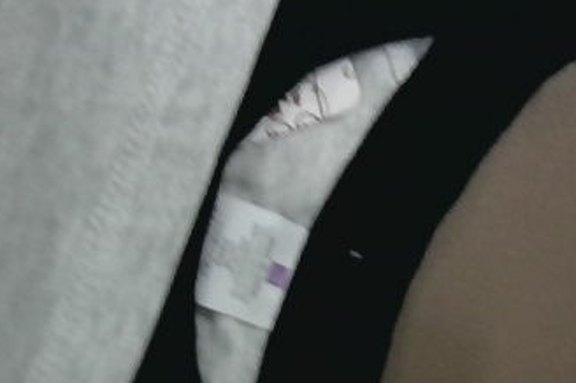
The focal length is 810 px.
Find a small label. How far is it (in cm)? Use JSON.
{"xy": [252, 248], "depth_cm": 18.8}
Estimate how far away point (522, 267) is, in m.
0.207
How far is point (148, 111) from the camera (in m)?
0.182
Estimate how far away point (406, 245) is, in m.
0.198
